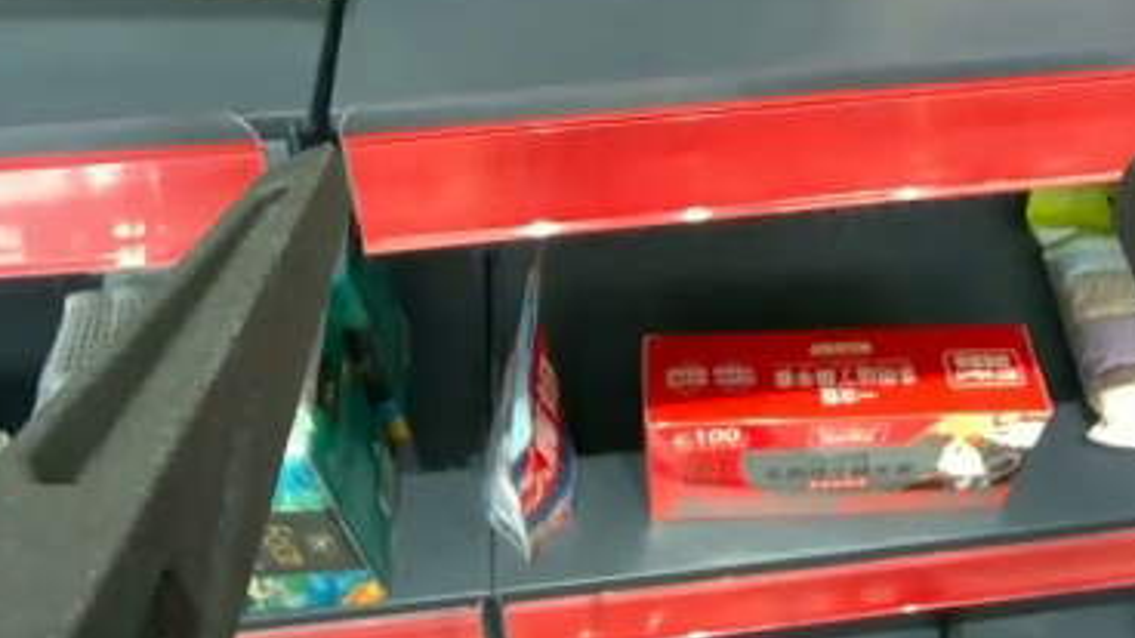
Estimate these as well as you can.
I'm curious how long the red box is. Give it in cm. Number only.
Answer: 23.6
